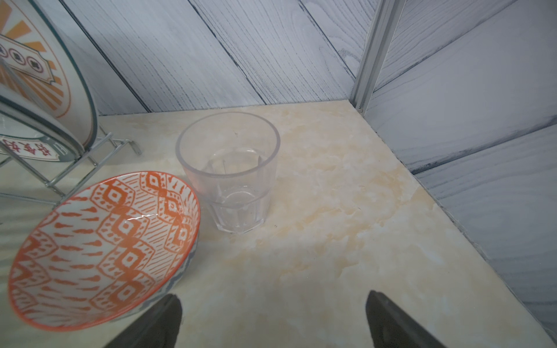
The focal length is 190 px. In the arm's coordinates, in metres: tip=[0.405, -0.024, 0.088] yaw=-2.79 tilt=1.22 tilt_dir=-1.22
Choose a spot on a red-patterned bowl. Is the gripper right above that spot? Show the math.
Red-patterned bowl: pixel (105, 255)
Spot straight below the gripper: (273, 326)
Gap right in the picture ≈ -0.146 m
Gap up in the picture ≈ 0.043 m
Picture right, in the arm's axes = (cos(yaw), sin(yaw)) = (cos(-2.79), sin(-2.79)) = (-0.939, -0.344)
Picture up, in the arm's axes = (-sin(yaw), cos(yaw)) = (0.344, -0.939)
Move = gap right × picture right + gap up × picture up = -0.146 × (-0.939, -0.344) + 0.043 × (0.344, -0.939) = (0.152, 0.010) m
New position = tip + move = (0.405, -0.024) + (0.152, 0.010) = (0.557, -0.014) m
Distance to move = √(0.152² + 0.010²) = 0.152 m
Lined up (within 0.02 m)? 0.152 ≥ 0.02, so no
